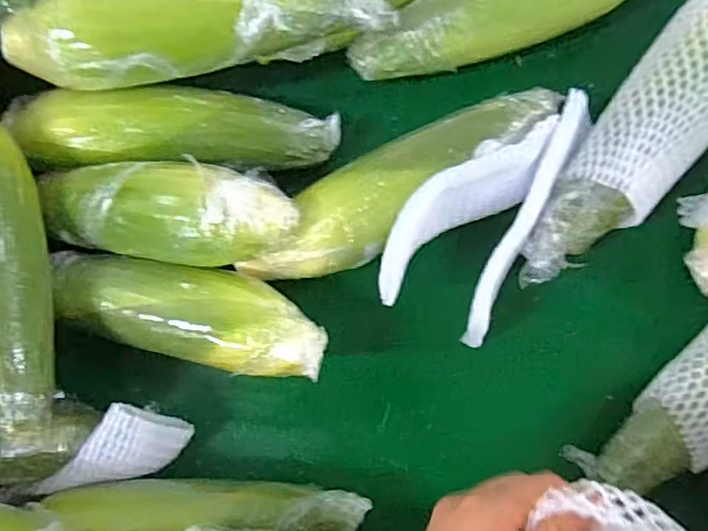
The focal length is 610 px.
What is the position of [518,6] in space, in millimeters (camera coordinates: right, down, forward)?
(119, -184, 451)

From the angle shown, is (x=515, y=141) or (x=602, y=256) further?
(x=602, y=256)

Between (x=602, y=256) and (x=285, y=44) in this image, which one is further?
(x=602, y=256)

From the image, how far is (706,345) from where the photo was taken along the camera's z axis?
15.88 inches

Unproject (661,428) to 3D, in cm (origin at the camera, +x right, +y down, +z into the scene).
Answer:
(20.7, 11.0, 39.5)

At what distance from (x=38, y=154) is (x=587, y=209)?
38.1 cm

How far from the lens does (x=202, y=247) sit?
1.291 feet

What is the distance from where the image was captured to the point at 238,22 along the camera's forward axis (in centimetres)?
40.0

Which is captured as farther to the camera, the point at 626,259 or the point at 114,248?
the point at 626,259

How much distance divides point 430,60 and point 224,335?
9.84 inches

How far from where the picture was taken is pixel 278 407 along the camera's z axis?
45.6 cm

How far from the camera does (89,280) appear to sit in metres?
0.425

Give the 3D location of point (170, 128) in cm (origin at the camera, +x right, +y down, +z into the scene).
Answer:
(-12.6, -9.3, 43.3)

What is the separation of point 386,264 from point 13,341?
0.759 ft

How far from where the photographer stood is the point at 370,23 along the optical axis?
0.426m

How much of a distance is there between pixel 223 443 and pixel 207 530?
0.321ft

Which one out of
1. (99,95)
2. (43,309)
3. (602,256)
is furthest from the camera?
(602,256)

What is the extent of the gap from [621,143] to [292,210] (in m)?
0.229

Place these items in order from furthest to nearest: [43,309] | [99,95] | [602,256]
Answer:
[602,256] > [99,95] > [43,309]

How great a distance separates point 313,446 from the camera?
1.486 feet

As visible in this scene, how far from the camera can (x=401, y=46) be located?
0.452 m

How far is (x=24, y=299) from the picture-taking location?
38.3cm
